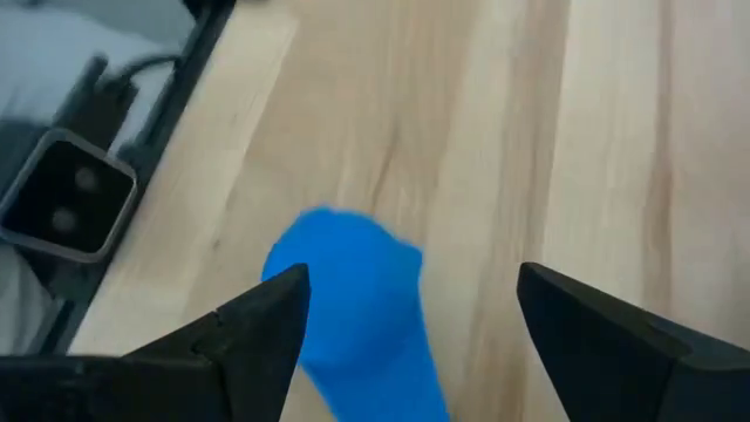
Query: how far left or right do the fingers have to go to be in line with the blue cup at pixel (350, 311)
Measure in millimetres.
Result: 19 mm to the left
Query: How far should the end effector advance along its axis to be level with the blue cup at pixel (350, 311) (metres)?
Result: 0.016 m
